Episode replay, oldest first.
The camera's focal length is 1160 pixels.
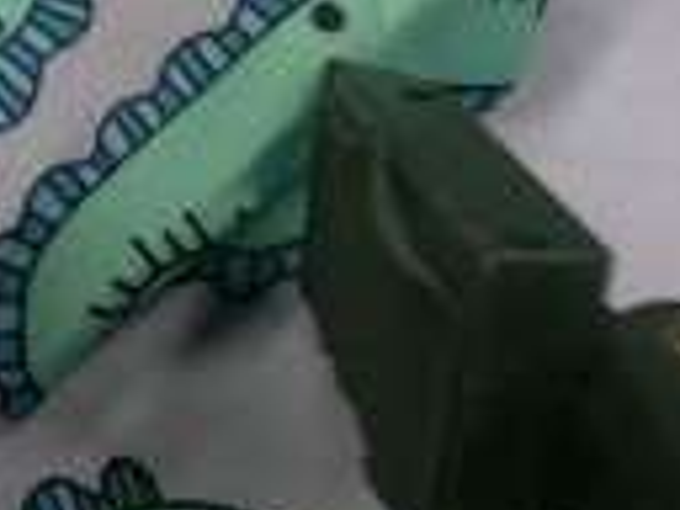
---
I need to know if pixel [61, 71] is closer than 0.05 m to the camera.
Nope.
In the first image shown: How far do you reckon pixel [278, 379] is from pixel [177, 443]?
0.011 m.
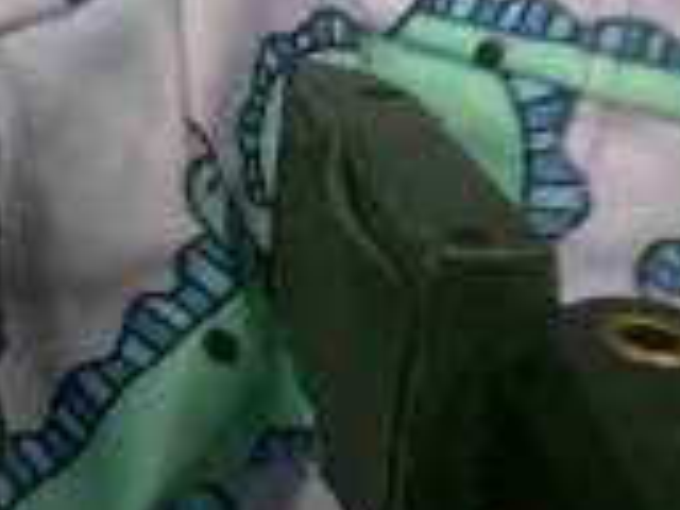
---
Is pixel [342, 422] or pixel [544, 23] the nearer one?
Pixel [342, 422].
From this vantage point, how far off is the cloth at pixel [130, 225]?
0.109 m.
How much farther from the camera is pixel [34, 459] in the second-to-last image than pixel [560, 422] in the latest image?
0.028 m.
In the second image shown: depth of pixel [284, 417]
0.109 m.
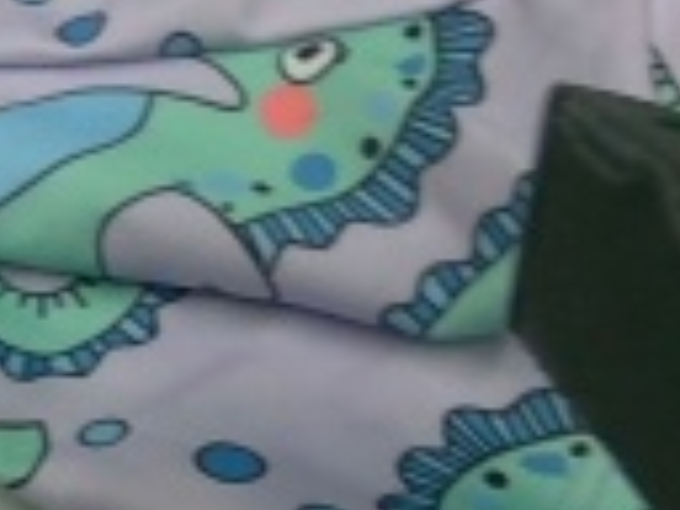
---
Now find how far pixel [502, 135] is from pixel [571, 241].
0.054 m.
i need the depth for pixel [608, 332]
0.101 m.
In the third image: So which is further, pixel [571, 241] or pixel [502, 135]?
Pixel [502, 135].
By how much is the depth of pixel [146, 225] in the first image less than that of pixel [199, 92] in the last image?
0.062 m.
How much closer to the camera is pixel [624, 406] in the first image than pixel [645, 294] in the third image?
0.022 m.
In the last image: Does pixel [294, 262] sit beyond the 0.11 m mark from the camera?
Yep.
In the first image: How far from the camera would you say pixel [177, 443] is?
0.104 m.
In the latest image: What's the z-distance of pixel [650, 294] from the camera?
0.096 m.
